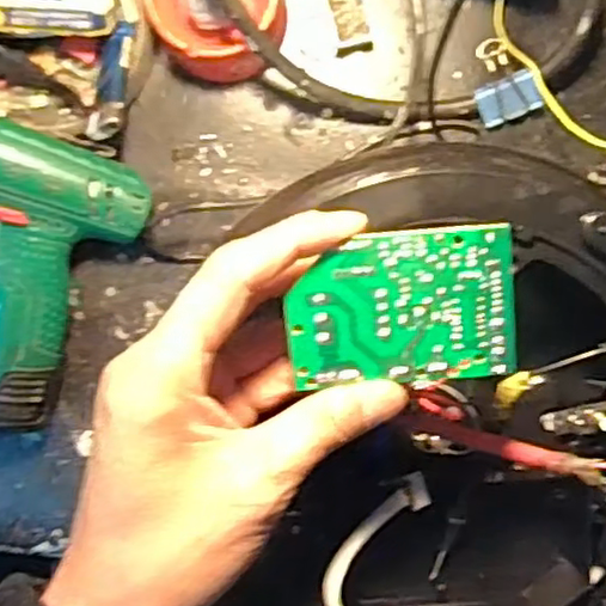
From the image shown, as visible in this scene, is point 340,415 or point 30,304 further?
point 30,304

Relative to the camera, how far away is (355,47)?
0.517 meters

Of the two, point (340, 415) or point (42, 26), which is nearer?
point (340, 415)

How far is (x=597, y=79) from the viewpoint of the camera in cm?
52.0

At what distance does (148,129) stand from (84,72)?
5.3 centimetres

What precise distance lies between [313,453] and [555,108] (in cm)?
31.7

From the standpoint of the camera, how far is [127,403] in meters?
0.262

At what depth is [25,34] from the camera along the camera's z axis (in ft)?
1.604

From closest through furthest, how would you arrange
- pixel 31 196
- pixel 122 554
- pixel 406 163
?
1. pixel 122 554
2. pixel 406 163
3. pixel 31 196

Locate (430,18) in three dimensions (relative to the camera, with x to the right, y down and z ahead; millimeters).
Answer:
(86, -190, 511)

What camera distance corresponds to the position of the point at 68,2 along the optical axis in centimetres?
48.0

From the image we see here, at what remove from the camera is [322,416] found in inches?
11.02

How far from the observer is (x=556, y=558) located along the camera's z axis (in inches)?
14.58

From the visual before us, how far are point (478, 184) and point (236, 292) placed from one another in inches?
4.68

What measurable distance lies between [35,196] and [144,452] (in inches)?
10.53

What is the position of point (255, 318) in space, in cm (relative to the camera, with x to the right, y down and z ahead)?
(-1.7, 0.6, 30.3)

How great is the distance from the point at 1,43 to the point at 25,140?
78 mm

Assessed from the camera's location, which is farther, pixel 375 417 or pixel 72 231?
pixel 72 231

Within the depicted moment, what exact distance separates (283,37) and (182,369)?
33.7 cm

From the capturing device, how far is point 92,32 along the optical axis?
0.487 m

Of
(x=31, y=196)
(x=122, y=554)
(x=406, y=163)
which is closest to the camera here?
(x=122, y=554)

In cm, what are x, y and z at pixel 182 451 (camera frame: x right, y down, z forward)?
(-3.9, 4.9, 26.3)

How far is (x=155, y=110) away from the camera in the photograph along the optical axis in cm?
52.8
